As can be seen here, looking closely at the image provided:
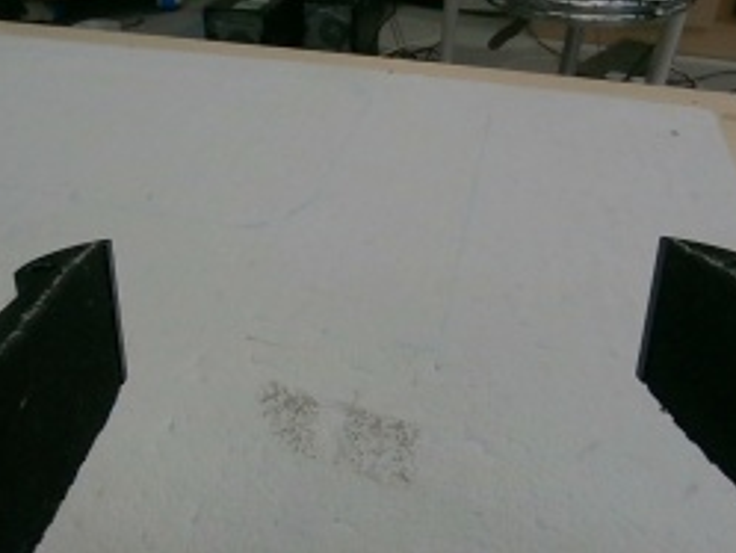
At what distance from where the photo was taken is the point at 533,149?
34.3cm

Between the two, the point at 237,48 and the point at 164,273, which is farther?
the point at 237,48

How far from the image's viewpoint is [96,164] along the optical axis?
1.053 ft

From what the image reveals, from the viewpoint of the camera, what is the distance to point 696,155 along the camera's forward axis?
343mm

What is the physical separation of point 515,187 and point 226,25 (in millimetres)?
1436

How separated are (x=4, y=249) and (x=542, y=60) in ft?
7.39

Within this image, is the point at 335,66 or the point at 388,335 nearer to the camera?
the point at 388,335

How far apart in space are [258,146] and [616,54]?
7.079 ft

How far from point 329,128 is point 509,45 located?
2.20m

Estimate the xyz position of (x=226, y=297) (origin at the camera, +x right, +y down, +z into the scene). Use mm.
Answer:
(-54, 8, 241)

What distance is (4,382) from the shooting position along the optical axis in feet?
0.22

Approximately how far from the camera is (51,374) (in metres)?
0.08

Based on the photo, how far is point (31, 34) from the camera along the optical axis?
1.606ft

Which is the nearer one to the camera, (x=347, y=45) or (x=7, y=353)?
(x=7, y=353)

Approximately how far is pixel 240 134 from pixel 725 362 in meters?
0.30

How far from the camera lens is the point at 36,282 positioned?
0.264ft

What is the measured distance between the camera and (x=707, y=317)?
88 mm

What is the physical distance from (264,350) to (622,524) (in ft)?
0.39

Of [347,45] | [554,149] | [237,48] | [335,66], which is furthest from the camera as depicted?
[347,45]

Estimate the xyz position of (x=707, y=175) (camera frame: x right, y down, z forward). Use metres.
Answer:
(0.165, -0.050, 0.327)

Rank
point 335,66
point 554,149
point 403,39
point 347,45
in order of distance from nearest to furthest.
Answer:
point 554,149 → point 335,66 → point 347,45 → point 403,39

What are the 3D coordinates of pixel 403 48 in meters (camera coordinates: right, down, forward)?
(0.120, -0.803, 2.246)

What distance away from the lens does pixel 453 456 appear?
0.625 ft
